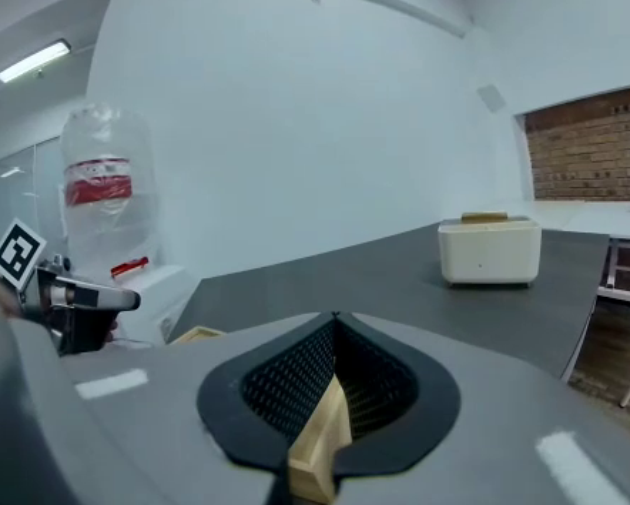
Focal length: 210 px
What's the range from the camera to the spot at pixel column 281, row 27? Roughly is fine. 0.62 meters
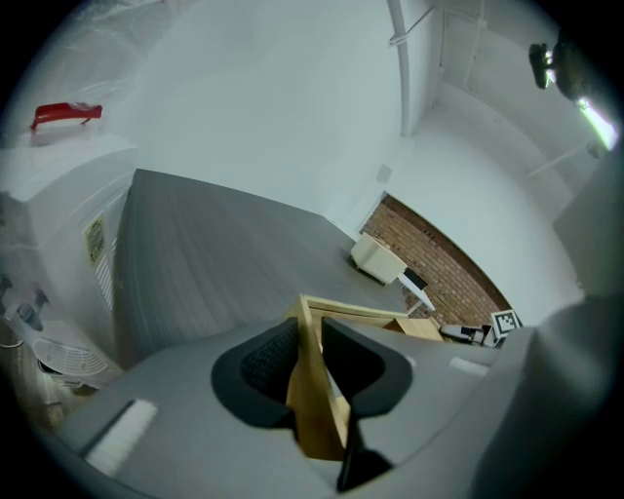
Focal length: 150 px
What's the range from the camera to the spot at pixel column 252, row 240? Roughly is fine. 0.30 meters
